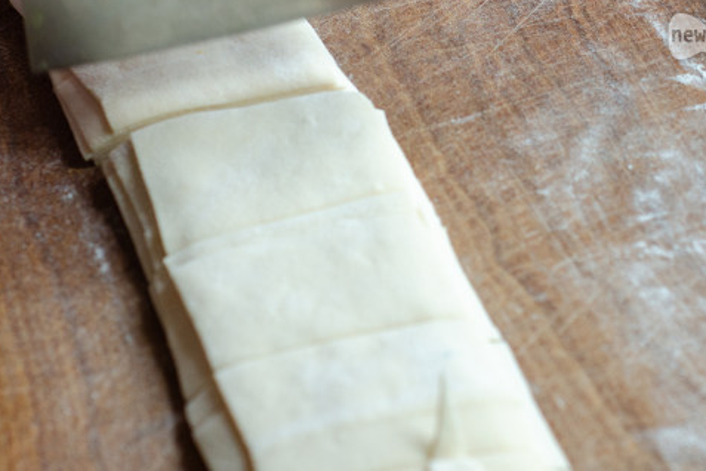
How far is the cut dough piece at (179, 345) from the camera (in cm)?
55.6
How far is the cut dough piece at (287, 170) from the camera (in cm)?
58.3
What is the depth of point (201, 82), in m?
0.612
